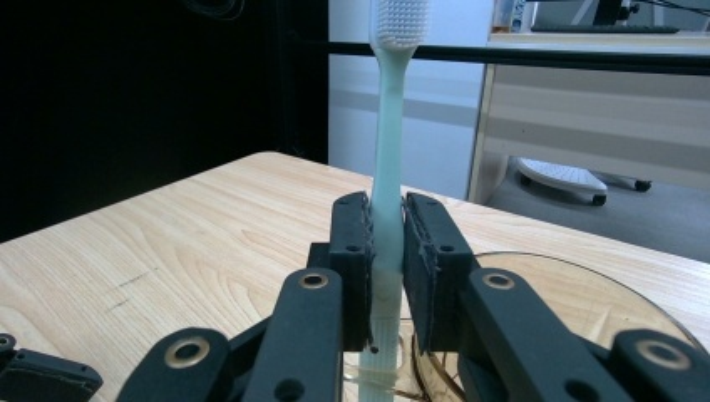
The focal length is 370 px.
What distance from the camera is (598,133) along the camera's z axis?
1228 mm

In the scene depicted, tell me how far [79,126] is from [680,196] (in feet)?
8.666

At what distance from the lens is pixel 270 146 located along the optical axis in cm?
175.8

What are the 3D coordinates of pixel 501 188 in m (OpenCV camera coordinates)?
(0.786, -0.066, 1.941)

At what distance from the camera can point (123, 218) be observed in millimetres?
372

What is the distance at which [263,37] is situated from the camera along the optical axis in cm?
153.9

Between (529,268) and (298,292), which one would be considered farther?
(529,268)

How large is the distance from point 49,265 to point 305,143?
1.396m

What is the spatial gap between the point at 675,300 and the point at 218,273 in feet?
1.117

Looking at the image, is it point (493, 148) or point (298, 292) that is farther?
point (493, 148)

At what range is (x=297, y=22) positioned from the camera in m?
1.405

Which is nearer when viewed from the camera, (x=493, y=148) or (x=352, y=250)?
(x=352, y=250)

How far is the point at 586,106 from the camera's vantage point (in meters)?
1.220

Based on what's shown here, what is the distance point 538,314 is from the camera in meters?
0.061

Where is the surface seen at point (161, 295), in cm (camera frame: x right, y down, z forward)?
(-14.1, 7.0, 26.6)

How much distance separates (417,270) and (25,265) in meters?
0.360

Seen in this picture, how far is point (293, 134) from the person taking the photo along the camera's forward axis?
1548mm

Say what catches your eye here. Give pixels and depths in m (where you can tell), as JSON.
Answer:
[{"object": "clear round glass dish", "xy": [578, 309]}, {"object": "pale mint-green plastic toothbrush", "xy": [389, 143], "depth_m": 0.100}]
